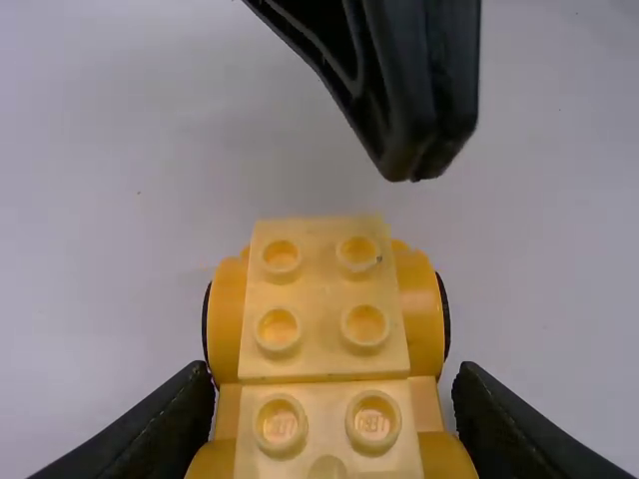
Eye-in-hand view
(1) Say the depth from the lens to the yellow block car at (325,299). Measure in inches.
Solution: 3.3
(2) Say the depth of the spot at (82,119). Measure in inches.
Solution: 7.3
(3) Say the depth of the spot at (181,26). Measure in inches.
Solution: 9.5
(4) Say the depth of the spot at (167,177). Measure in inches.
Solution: 6.3
